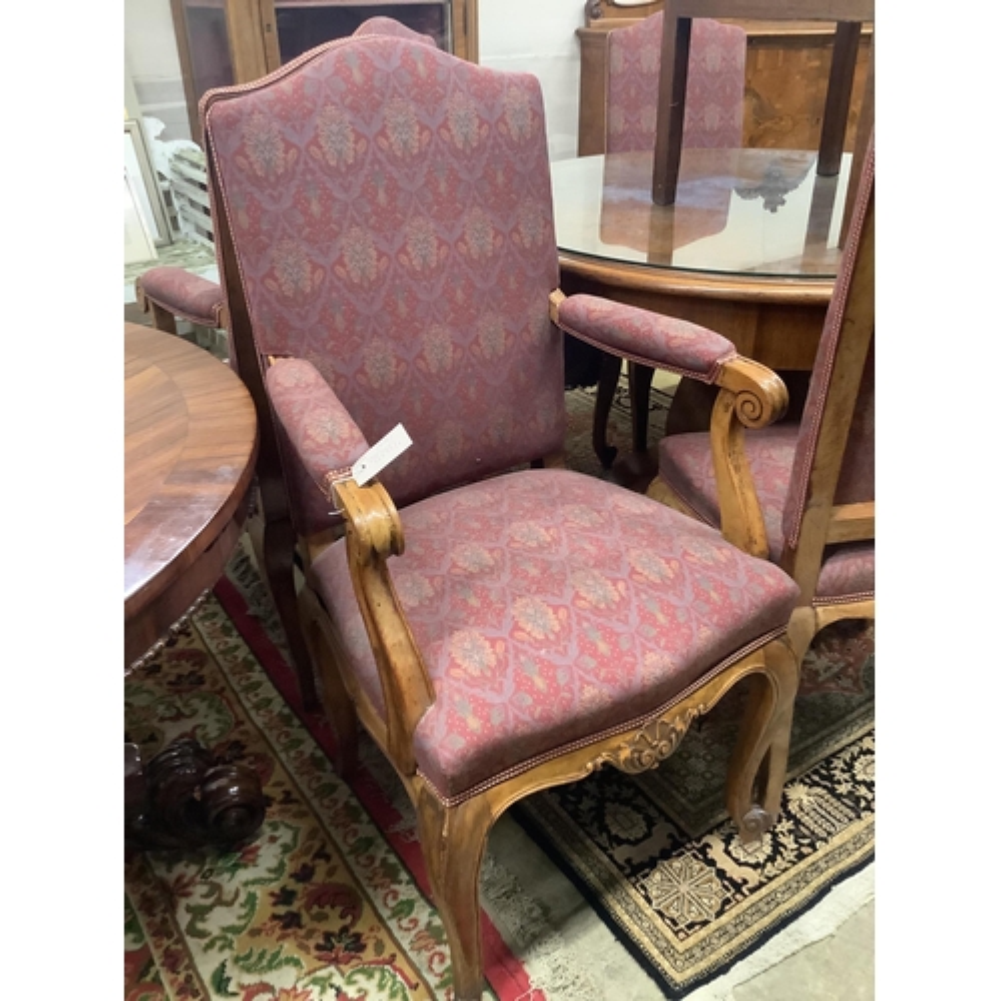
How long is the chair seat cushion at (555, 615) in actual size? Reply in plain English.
Looks like 0.57 meters.
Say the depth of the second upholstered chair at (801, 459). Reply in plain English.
It's roughly 1.63 meters from the lens.
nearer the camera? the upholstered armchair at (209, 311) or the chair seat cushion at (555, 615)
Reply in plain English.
The chair seat cushion, it seems.
